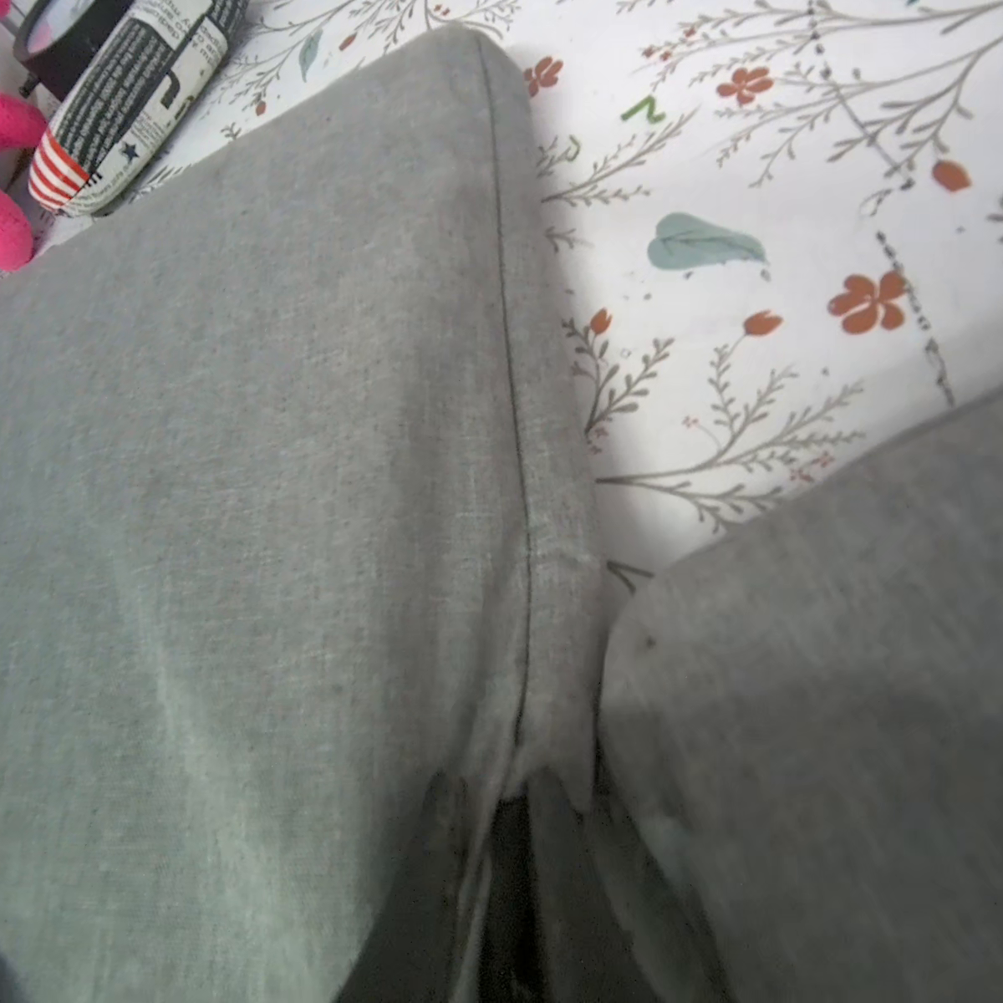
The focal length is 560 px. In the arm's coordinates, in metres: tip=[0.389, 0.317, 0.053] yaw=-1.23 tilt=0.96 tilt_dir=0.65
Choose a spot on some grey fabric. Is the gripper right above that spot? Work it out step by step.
Grey fabric: at (176, 572)
Where the gripper would land: (506, 815)
Error right in the image ≈ -0.075 m
Error up in the image ≈ 0.045 m
Image right, in the arm's axes = (cos(yaw), sin(yaw)) = (cos(-1.23), sin(-1.23)) = (0.334, -0.942)
Image up, in the arm's axes = (-sin(yaw), cos(yaw)) = (0.942, 0.334)
Move = error right · image right + error up · image up = -0.075 · (0.334, -0.942) + 0.045 · (0.942, 0.334) = (0.017, 0.086) m
New position = tip + move = (0.389, 0.317) + (0.017, 0.086) = (0.406, 0.403) m
Distance to move = √(0.017² + 0.086²) = 0.088 m
Lined up (within 0.02 m)? 0.088 ≥ 0.02, so no
